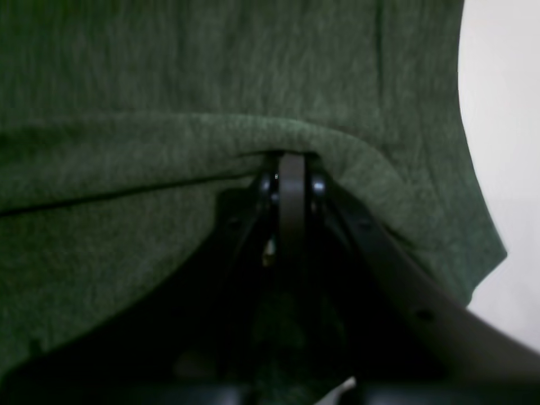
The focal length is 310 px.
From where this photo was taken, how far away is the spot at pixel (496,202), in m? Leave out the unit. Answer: 0.118
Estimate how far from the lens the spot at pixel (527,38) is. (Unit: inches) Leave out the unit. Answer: 4.2
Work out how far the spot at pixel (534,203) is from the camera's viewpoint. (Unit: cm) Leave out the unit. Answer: 12.0
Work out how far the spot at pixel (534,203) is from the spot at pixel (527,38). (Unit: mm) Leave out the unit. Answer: 66
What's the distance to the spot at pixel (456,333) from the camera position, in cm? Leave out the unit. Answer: 5.0
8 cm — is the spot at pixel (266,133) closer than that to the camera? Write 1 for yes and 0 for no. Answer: 0
